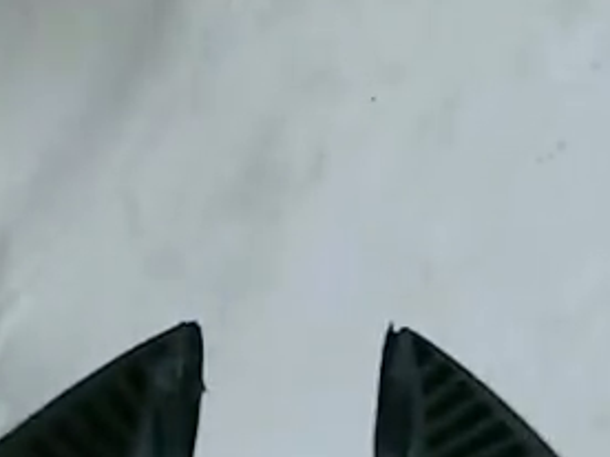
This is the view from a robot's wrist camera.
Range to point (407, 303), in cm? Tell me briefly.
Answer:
Seen from the camera, point (407, 303) lies at a depth of 21.4 centimetres.
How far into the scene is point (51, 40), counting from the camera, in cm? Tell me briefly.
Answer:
From where the picture was taken, point (51, 40) is about 19.7 centimetres away.
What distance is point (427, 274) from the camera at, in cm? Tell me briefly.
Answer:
The camera is separated from point (427, 274) by 21.4 centimetres.
